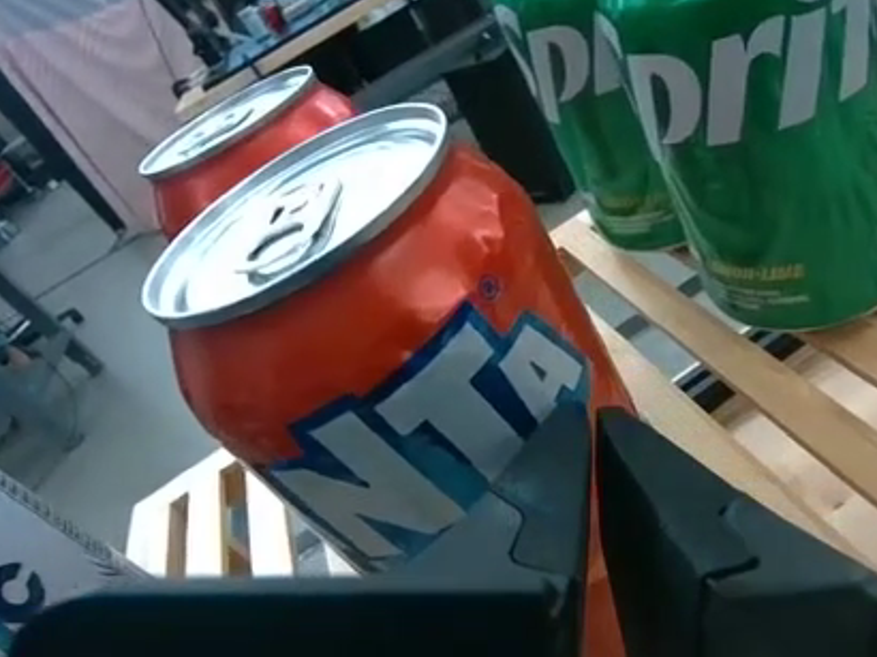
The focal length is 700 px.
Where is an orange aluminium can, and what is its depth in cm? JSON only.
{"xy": [362, 296], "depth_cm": 10.0}
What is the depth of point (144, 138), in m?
3.955
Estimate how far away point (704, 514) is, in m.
0.069
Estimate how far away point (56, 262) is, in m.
4.408
